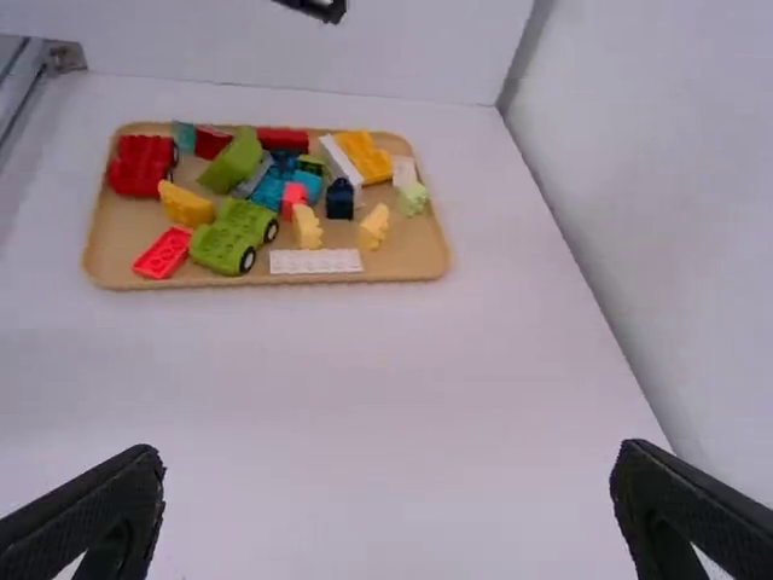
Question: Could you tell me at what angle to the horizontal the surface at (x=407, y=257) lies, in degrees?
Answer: 0 deg.

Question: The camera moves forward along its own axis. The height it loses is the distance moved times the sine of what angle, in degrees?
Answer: 50 deg.

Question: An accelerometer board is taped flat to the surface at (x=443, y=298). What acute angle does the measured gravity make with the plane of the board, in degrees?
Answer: 90 deg.

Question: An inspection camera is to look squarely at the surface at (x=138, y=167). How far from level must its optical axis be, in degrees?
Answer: 84 deg.

